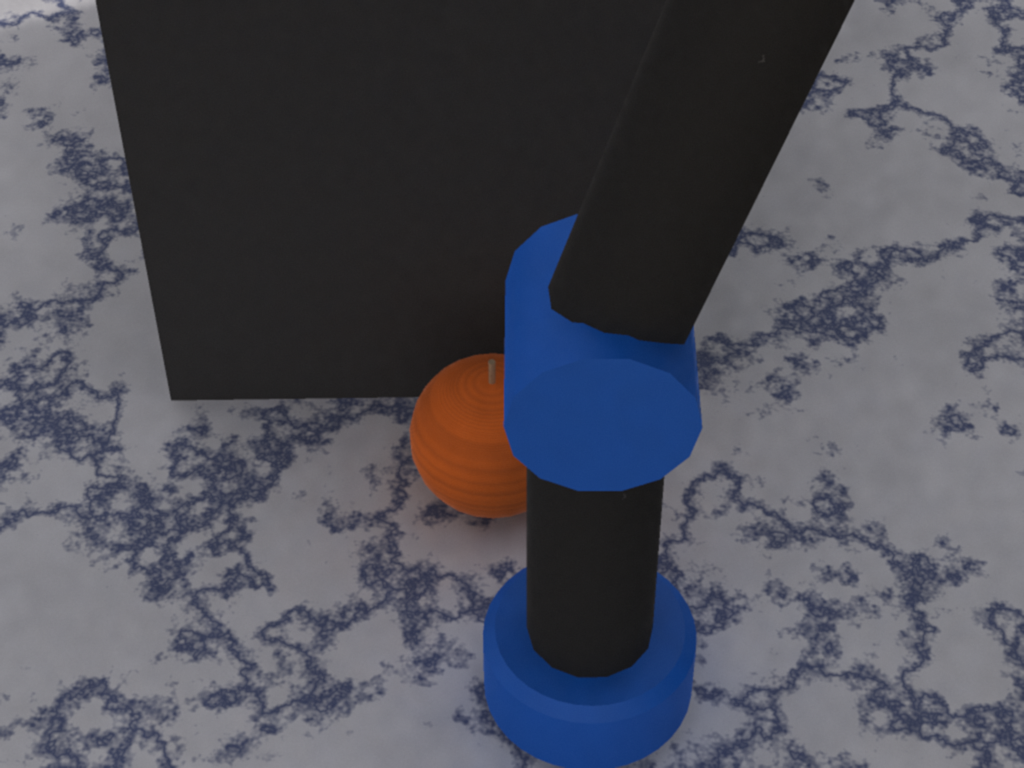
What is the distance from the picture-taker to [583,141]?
67.8 cm

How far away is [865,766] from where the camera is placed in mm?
649

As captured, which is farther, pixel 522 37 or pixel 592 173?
pixel 592 173

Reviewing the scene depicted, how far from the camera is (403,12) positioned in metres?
0.639

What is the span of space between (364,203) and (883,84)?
0.317 m

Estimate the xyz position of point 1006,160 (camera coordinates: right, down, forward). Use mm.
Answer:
(220, -99, 869)

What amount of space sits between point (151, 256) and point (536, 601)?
8.03 inches

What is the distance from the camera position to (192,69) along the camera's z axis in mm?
654

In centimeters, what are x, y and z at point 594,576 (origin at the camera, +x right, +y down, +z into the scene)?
(2.5, 5.9, 59.5)

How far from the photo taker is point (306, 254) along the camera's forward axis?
714mm

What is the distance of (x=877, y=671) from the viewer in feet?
2.218

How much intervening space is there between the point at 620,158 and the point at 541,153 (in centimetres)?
19.0

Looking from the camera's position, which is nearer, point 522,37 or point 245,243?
point 522,37

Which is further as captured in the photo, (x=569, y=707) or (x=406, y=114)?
(x=406, y=114)

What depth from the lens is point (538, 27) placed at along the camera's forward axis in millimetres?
644

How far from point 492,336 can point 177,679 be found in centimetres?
17.6

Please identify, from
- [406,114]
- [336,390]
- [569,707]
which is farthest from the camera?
[336,390]

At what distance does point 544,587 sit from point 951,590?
0.173 meters

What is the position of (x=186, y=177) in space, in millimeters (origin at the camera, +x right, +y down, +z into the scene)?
(-115, -73, 687)

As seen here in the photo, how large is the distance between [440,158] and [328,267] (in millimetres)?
66

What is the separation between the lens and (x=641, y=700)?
627 millimetres

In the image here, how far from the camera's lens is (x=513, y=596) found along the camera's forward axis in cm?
65.6

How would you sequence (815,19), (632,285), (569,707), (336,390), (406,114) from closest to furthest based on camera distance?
(815,19), (632,285), (569,707), (406,114), (336,390)
